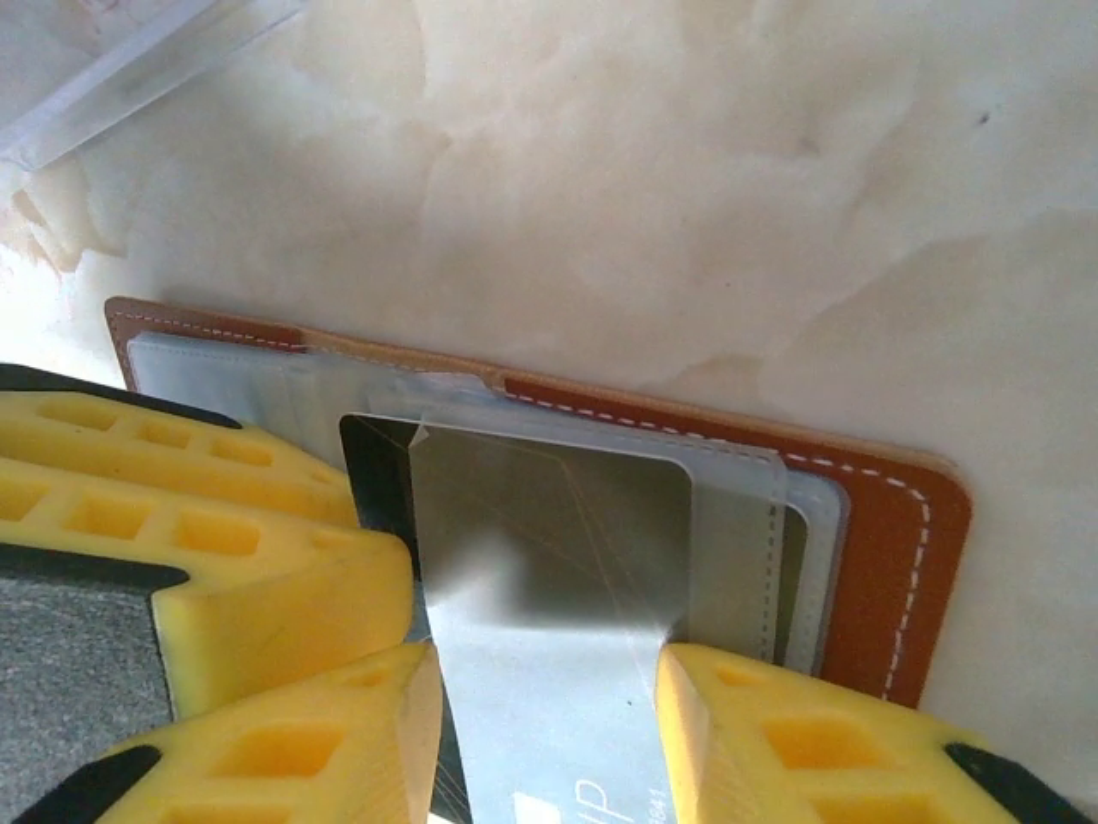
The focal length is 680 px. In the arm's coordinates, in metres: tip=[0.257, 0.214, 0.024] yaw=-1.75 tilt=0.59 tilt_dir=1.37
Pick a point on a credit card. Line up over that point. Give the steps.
Credit card: pixel (549, 548)
Going straight down, the gripper lands at: (581, 642)
Offset right in the image ~ -0.006 m
Offset up in the image ~ 0.014 m
Image right, in the arm's axes = (cos(yaw), sin(yaw)) = (cos(-1.75), sin(-1.75)) = (-0.178, -0.984)
Image up, in the arm's axes = (-sin(yaw), cos(yaw)) = (0.984, -0.178)
Move = offset right * image right + offset up * image up = -0.006 * (-0.178, -0.984) + 0.014 * (0.984, -0.178) = (0.015, 0.003) m
Goal = tip + move = (0.257, 0.214) + (0.015, 0.003) = (0.272, 0.217) m
Length of the move = sqrt(0.015**2 + 0.003**2) = 0.015 m
Lined up to begin with (within 0.02 m)? 0.015 < 0.02, so yes
